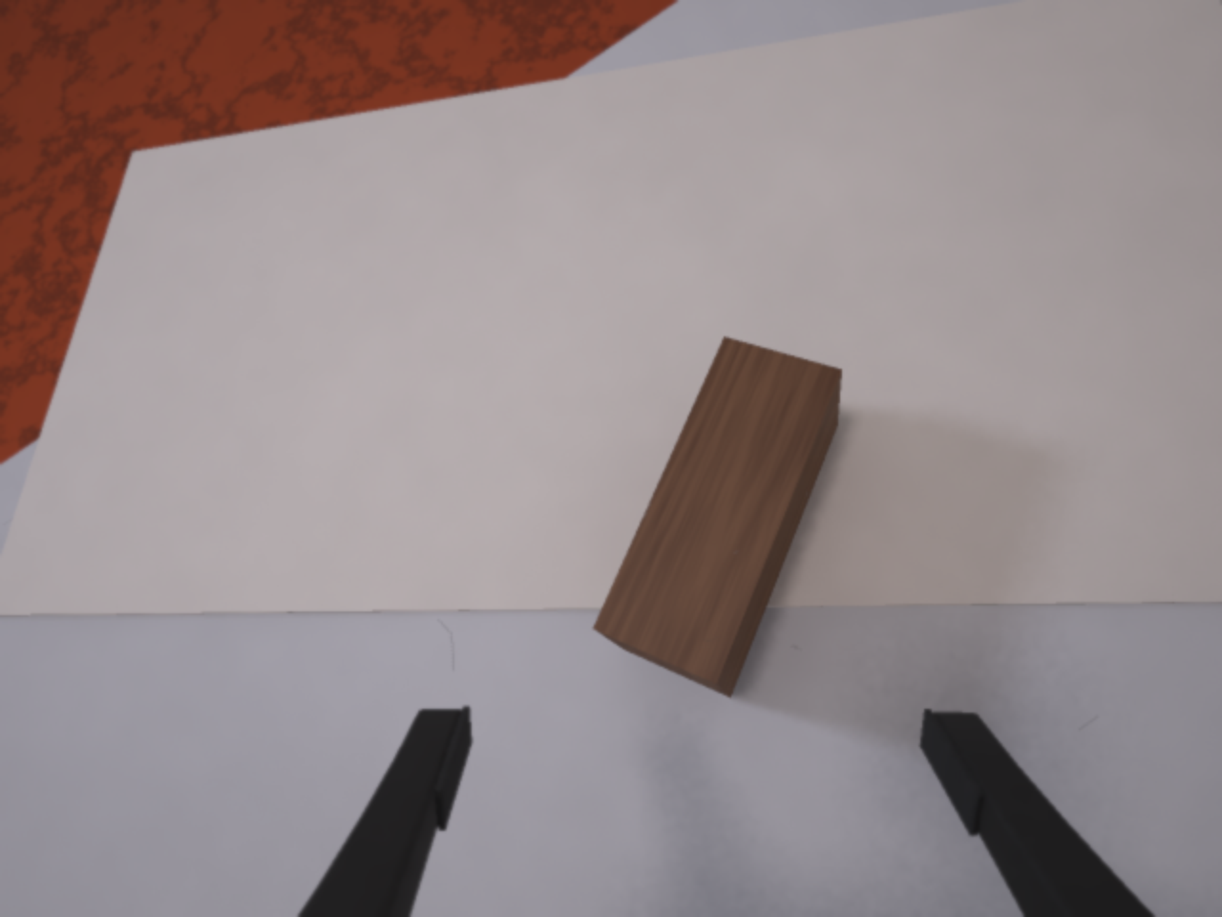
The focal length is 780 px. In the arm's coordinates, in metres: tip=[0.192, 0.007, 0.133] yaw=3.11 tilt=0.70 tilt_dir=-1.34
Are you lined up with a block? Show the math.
Block: at (724, 514)
Spot straight below the gripper: (747, 748)
Error right in the picture ≈ 0.000 m
Error up in the picture ≈ 0.056 m
Picture right, in the arm's axes = (cos(yaw), sin(yaw)) = (cos(3.11), sin(3.11)) = (-1.000, 0.032)
Picture up, in the arm's axes = (-sin(yaw), cos(yaw)) = (-0.032, -1.000)
Move = error right × picture right + error up × picture up = 0.000 × (-1.000, 0.032) + 0.056 × (-0.032, -1.000) = (-0.002, -0.056) m
Target = tip + move = (0.192, 0.007) + (-0.002, -0.056) = (0.190, -0.049) m
Length of the move = √((-0.002)² + (-0.056)²) = 0.056 m
Lined up (within 0.02 m)? 0.056 ≥ 0.02, so no
